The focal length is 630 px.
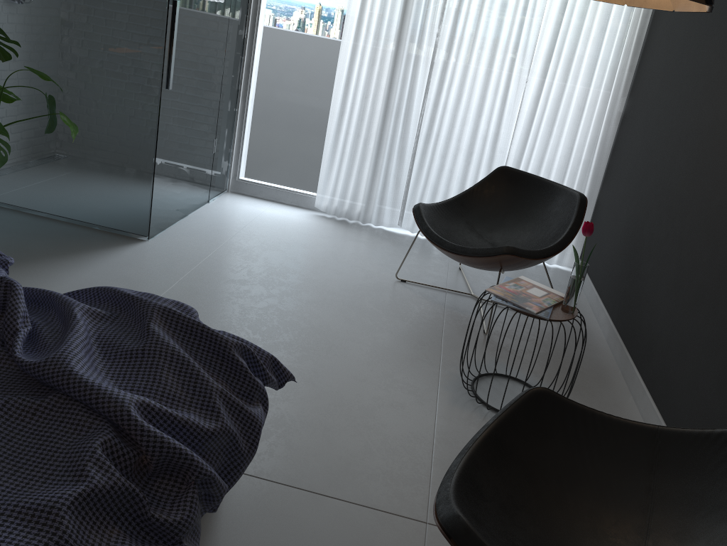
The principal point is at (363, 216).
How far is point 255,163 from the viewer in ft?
14.9

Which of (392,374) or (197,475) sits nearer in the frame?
(197,475)

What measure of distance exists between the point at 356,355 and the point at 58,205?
1953mm

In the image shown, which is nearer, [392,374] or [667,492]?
[667,492]

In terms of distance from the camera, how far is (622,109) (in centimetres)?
393

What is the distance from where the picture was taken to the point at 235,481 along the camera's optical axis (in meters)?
1.31

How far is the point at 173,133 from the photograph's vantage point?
345 centimetres

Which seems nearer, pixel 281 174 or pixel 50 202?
pixel 50 202

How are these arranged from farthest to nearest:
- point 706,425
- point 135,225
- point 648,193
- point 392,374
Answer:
1. point 135,225
2. point 648,193
3. point 392,374
4. point 706,425

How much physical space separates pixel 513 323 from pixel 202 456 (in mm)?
2320

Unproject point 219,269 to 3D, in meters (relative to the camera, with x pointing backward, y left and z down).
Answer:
(-3.25, 0.75, 0.27)

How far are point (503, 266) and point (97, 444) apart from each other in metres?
2.31

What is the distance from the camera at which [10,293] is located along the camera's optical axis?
140 cm

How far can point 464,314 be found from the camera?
3261 mm

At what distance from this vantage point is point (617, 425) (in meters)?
1.69

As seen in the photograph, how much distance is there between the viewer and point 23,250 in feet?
9.98

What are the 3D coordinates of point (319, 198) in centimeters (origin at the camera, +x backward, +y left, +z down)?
(-441, 31, -13)

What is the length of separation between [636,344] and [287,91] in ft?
9.00

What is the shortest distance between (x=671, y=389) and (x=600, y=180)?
1.93m

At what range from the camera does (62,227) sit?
339 cm

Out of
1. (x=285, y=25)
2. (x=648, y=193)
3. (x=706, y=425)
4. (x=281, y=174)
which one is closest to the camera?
(x=706, y=425)

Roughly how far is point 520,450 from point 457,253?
1.50 meters

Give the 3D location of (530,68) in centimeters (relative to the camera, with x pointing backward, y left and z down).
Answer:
(-395, -105, -93)
